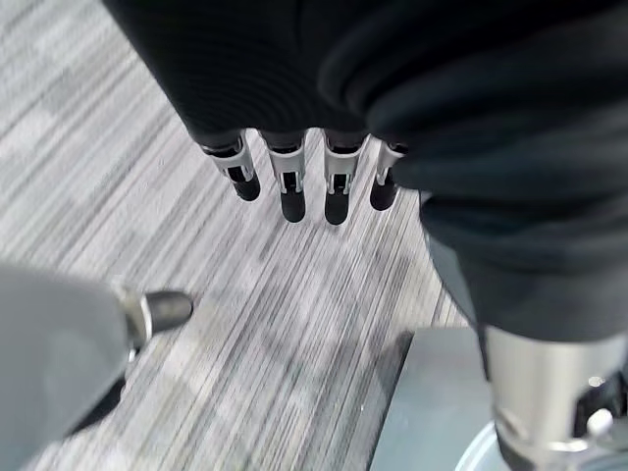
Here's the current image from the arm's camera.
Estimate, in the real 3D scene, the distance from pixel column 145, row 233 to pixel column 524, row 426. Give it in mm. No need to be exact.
Around 508 millimeters
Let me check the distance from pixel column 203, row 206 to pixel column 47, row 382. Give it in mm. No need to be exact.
Around 377 millimeters
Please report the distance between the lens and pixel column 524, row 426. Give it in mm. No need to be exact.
Around 81 millimeters
